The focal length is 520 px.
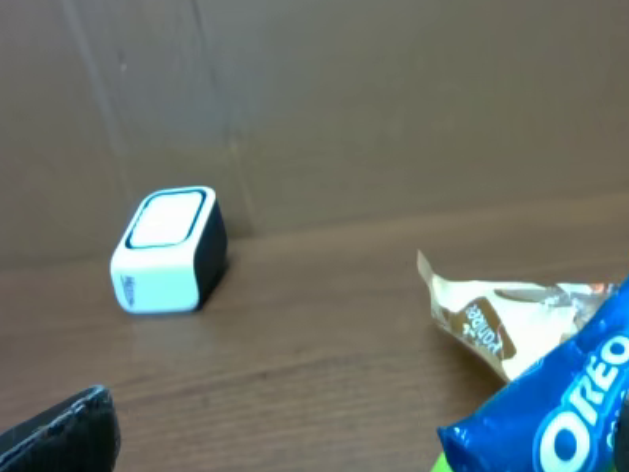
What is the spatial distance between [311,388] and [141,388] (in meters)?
0.143

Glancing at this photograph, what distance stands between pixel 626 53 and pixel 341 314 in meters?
0.425

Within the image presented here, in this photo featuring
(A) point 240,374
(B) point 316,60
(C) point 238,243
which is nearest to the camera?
(A) point 240,374

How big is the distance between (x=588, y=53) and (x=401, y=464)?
0.479m

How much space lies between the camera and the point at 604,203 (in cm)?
55.4

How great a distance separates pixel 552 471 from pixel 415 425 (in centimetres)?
14.7

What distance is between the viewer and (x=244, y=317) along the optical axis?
0.494 m

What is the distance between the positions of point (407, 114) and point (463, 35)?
10.4cm

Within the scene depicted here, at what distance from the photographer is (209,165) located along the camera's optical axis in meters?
0.639

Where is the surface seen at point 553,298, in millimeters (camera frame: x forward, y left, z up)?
(333, -161, -42)

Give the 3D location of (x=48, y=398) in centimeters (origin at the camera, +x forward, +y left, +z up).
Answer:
(44.4, 21.7, -13.3)

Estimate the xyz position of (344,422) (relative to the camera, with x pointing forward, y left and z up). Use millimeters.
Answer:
(348, -21, -125)

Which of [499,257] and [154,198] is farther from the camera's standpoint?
[154,198]

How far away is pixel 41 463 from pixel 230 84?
559 mm

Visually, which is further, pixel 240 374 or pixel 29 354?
pixel 29 354

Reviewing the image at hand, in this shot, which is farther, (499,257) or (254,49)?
(254,49)

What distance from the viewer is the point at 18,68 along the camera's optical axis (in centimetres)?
61.6

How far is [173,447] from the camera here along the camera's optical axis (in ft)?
1.188

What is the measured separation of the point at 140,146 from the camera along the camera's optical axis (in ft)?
2.093

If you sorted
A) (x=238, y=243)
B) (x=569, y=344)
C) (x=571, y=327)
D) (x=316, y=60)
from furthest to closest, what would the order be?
(x=238, y=243)
(x=316, y=60)
(x=571, y=327)
(x=569, y=344)

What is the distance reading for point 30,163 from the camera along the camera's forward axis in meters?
0.664

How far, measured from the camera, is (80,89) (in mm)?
617

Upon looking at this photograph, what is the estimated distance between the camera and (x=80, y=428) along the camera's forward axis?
88 mm
